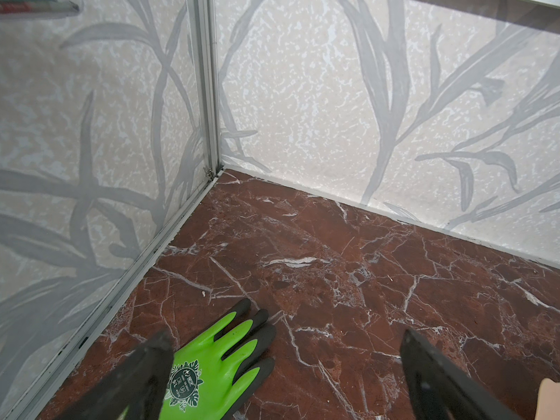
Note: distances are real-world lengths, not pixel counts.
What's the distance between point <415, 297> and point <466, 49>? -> 38.4cm
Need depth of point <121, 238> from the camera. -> 39.7cm
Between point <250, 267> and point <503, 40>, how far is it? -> 50.9cm
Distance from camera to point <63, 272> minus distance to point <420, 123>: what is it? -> -12.4cm
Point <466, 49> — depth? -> 35.8cm
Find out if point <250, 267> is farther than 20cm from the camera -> yes
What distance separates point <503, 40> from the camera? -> 34.1cm
